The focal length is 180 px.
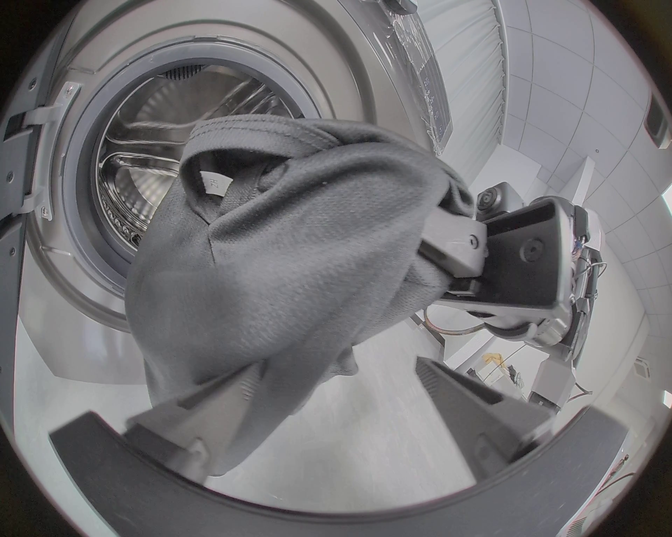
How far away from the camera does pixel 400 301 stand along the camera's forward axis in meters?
0.084

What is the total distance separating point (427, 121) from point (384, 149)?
29.6 cm

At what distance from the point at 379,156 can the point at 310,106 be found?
6.58 inches

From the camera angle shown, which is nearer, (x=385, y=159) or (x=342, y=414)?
(x=385, y=159)

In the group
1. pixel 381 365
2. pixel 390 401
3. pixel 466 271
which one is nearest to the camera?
pixel 466 271

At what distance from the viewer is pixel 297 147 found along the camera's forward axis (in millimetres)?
56

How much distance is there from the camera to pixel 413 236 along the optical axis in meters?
0.062

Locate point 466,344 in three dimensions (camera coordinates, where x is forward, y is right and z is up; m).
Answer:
(1.345, 1.176, -0.701)

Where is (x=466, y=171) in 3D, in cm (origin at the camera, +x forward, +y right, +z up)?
(164.3, 149.3, 110.7)

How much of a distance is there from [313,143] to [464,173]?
7.937ft

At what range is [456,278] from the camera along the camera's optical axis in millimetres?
86

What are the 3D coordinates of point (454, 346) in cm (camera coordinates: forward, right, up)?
(156.0, 120.7, -81.3)

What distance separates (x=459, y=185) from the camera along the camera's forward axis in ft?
0.218

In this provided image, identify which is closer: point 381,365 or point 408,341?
point 381,365

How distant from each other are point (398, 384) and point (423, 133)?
3.817ft

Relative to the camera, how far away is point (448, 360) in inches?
55.44

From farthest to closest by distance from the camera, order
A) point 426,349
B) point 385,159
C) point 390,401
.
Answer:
point 426,349
point 390,401
point 385,159

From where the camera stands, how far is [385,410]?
0.694 m

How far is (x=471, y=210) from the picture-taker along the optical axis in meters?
0.073

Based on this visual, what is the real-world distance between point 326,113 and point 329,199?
190 mm

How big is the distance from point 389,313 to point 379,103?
0.252 m

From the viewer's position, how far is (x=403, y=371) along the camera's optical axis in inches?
42.43

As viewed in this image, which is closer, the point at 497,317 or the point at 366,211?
the point at 366,211
